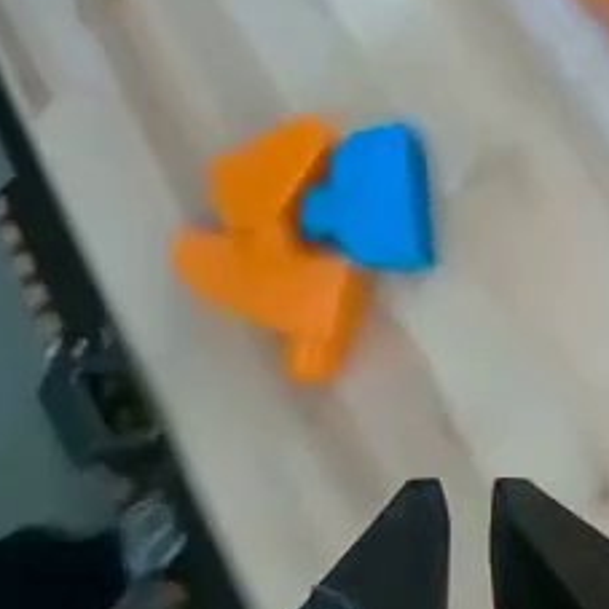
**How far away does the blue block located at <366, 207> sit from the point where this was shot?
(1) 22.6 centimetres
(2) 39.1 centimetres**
2

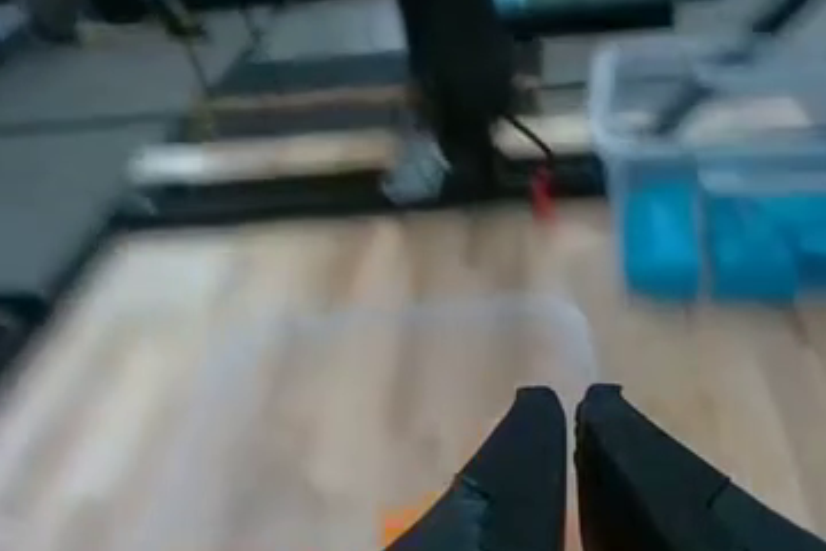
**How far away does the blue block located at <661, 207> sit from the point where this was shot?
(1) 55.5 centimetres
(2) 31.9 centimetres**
1

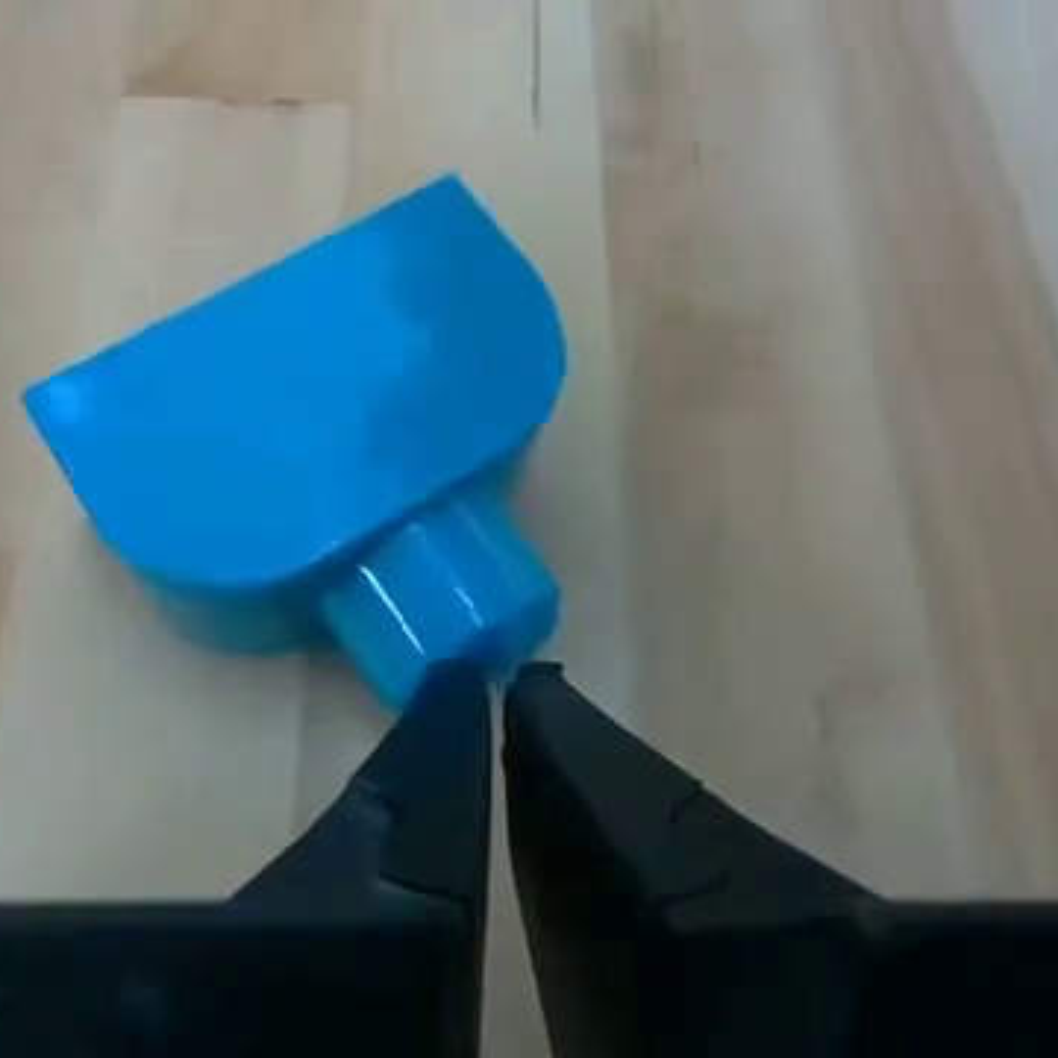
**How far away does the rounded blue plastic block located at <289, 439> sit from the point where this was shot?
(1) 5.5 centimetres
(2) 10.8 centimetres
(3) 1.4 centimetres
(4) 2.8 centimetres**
2

